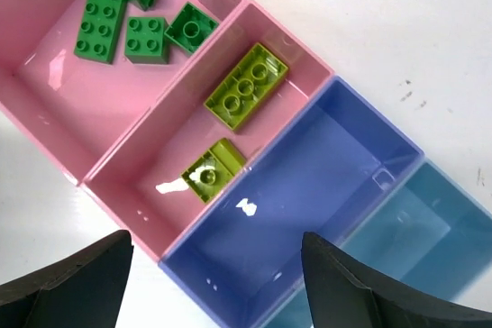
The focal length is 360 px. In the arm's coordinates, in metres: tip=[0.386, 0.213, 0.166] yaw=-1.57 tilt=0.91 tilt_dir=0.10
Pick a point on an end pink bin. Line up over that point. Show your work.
End pink bin: pixel (31, 71)
Spot straight below the gripper: (245, 224)
Error right in the picture ≈ -0.190 m
Error up in the picture ≈ 0.135 m
Picture right, in the arm's axes = (cos(yaw), sin(yaw)) = (cos(-1.57), sin(-1.57)) = (0.001, -1.000)
Picture up, in the arm's axes = (-sin(yaw), cos(yaw)) = (1.000, 0.001)
Move = error right × picture right + error up × picture up = -0.190 × (0.001, -1.000) + 0.135 × (1.000, 0.001) = (0.135, 0.190) m
New position = tip + move = (0.386, 0.213) + (0.135, 0.190) = (0.521, 0.403) m
Distance to move = √(0.135² + 0.190²) = 0.233 m
Lined up before the move (within 0.02 m)? 0.233 ≥ 0.02, so no
